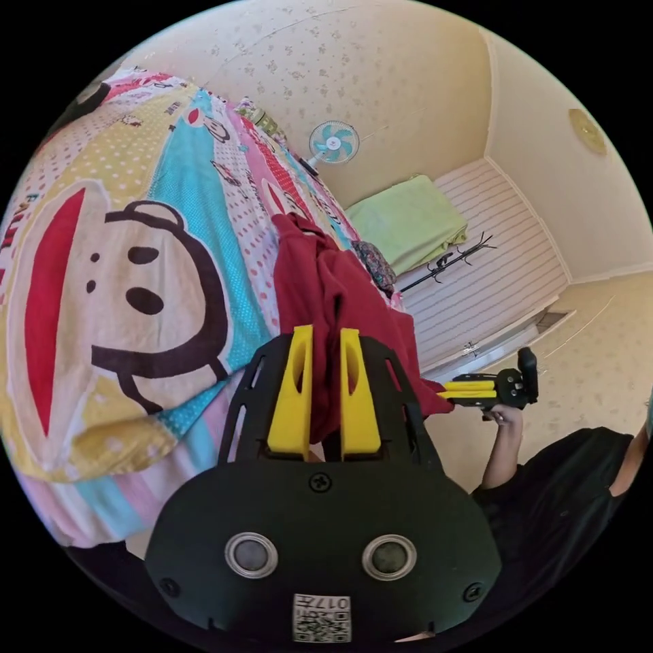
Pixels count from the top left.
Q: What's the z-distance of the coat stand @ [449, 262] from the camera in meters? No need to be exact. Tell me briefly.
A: Maybe 2.1 m.
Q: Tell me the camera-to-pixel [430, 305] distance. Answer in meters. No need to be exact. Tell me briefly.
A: Its depth is about 2.5 m.
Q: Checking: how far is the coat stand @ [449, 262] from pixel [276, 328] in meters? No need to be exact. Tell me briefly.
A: That's roughly 2.7 m.
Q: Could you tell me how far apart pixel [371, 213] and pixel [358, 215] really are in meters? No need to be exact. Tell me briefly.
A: That's roughly 0.2 m.
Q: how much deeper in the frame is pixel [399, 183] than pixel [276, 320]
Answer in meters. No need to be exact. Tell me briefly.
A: 1.9 m, approximately.
